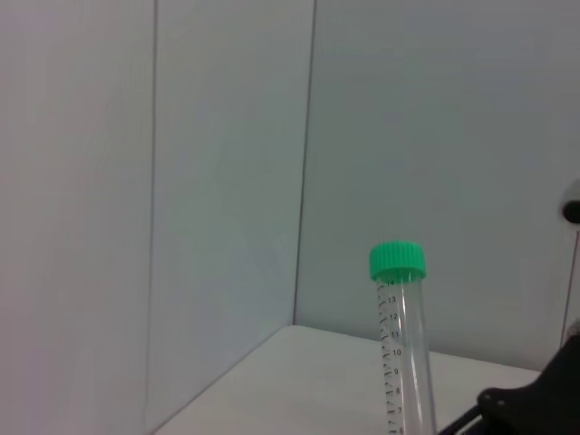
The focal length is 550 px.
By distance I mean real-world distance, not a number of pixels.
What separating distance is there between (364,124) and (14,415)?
0.578 meters

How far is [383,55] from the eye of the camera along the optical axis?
770 mm

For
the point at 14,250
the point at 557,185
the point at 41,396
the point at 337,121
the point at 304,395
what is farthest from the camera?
the point at 337,121

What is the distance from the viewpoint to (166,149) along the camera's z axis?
0.496 metres

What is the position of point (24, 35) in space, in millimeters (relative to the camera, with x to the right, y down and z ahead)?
(-160, -113, 343)

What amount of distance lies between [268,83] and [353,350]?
386 millimetres

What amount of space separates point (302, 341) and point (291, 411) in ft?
0.667

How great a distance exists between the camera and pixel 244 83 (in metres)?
0.617

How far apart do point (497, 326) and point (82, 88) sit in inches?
24.88

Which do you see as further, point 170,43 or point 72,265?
point 170,43

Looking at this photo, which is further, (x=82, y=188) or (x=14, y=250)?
(x=82, y=188)

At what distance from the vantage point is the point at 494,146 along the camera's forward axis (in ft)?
2.426

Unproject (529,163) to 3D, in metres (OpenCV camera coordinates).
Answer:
(0.321, -0.074, 0.728)

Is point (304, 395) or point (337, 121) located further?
point (337, 121)

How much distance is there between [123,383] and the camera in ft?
1.597

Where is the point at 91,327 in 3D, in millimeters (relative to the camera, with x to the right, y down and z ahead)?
(-152, 85, 436)

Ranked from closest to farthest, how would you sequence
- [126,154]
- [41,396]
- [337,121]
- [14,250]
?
[14,250] → [41,396] → [126,154] → [337,121]

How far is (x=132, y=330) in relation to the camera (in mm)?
487

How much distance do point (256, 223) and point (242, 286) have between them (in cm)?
8.2

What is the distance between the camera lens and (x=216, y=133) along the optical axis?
574mm

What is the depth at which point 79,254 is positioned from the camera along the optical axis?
41.3 cm

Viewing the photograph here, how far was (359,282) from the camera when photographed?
83.2cm

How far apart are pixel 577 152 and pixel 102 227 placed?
591 mm
